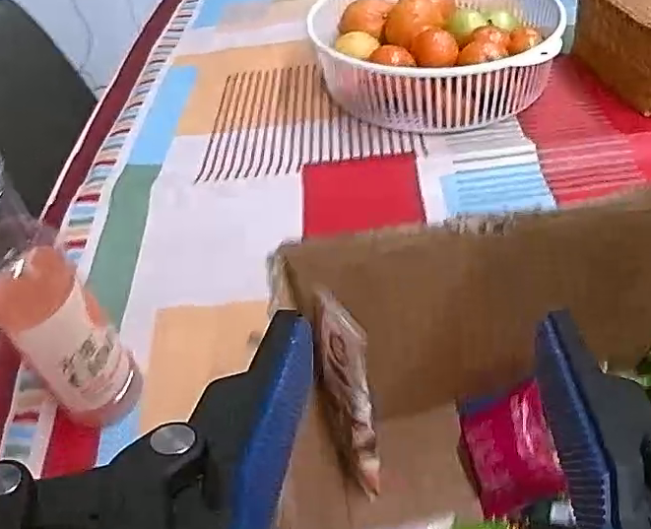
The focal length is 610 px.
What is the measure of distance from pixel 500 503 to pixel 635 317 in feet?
0.391

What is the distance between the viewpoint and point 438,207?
0.464 m

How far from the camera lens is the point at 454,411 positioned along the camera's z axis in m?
0.330

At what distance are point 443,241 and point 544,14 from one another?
17.38 inches

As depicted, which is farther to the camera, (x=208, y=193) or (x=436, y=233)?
(x=208, y=193)

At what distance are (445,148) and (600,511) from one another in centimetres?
46.8

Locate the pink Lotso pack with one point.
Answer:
(345,395)

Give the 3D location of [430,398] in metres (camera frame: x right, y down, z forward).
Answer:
(0.055, 0.074, 0.323)

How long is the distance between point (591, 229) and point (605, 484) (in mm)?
188

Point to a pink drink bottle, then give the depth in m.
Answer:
(37, 292), 0.299 m

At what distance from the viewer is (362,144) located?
537mm

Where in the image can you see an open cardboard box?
[530,272]

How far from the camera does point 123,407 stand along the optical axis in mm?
372

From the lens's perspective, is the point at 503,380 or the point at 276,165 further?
the point at 276,165

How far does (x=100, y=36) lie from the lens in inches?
66.49

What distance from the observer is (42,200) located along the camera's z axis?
31.23 inches

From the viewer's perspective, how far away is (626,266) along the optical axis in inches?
10.14

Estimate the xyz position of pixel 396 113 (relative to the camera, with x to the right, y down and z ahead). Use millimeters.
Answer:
(62, -134, 526)

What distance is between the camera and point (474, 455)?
11.71 inches

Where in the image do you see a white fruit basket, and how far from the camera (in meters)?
[436,50], 0.497 meters

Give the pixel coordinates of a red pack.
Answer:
(510, 449)

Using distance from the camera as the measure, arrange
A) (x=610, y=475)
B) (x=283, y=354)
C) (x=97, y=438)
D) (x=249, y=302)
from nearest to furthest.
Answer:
(x=610, y=475), (x=283, y=354), (x=97, y=438), (x=249, y=302)
